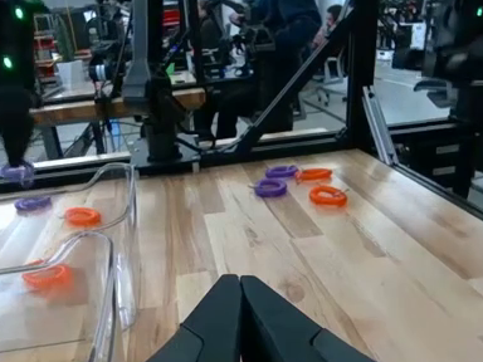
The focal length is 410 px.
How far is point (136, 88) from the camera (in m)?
0.646
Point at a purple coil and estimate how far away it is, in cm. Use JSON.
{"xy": [27, 204], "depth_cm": 66.0}
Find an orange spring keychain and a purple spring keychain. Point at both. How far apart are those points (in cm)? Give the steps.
Orange spring keychain: at (318, 172), depth ≈ 64.5 cm
Purple spring keychain: at (271, 186), depth ≈ 62.8 cm
Difference across the image ≈ 8.2 cm
Depth difference = 64.5 − 62.8 = 1.7 cm
Straight-line distance = √(difference across the image² + depth difference²) = √(8.2² + 1.7²) = 8.4 cm
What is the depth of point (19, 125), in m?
0.502
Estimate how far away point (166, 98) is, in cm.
68.0
